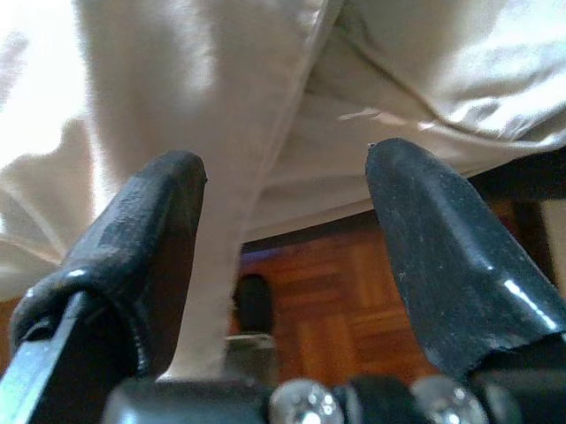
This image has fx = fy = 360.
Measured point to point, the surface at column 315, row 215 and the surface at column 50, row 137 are 147 mm apart.
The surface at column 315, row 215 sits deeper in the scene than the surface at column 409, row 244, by 147 mm.
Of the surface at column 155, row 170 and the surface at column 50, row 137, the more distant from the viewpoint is the surface at column 50, row 137.
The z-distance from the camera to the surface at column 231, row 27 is 123 mm.
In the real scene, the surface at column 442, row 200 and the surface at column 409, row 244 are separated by 14 mm, point to point.
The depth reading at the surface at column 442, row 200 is 64 mm.
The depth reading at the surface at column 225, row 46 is 124 mm.
